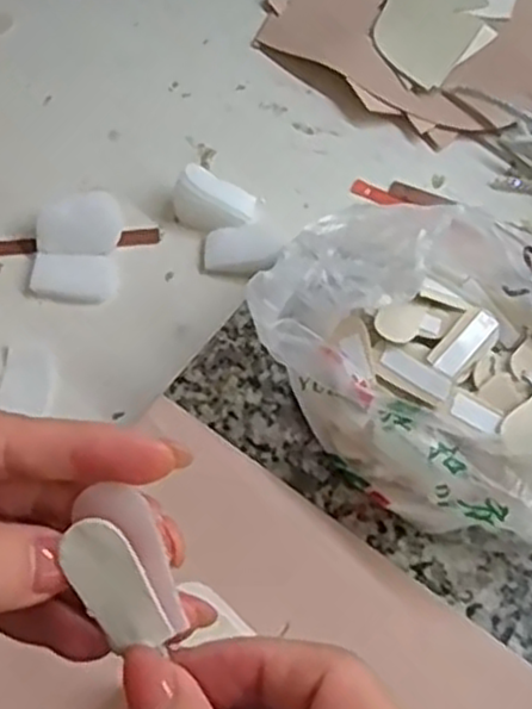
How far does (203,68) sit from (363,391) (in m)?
0.276

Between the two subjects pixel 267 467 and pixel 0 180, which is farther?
pixel 0 180

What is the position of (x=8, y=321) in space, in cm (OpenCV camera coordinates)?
(-13.1, -1.8, 42.6)

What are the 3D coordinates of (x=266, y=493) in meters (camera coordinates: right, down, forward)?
(0.000, 0.059, 0.372)

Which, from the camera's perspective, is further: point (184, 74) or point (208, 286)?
point (184, 74)

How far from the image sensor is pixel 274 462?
37.7 centimetres

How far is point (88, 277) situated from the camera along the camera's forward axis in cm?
44.1

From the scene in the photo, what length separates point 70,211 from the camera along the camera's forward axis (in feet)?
1.473

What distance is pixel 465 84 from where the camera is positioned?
51.1cm

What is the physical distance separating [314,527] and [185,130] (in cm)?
25.3

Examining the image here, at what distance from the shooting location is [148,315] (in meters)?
0.438

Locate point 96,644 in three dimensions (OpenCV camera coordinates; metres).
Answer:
(-0.045, 0.076, 0.233)

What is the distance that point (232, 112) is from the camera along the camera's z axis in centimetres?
50.7

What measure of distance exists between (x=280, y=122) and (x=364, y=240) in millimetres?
157

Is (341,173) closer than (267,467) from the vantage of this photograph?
No

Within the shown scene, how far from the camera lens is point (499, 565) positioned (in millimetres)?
366

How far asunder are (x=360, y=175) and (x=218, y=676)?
1.090 ft

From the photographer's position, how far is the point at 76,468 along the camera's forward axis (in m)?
0.226

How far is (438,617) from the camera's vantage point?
1.168ft

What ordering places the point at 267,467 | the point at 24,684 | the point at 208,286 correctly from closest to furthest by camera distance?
1. the point at 24,684
2. the point at 267,467
3. the point at 208,286

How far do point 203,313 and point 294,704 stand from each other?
0.825 feet

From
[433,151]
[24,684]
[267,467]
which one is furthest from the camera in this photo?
[433,151]

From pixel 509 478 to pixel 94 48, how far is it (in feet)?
1.215
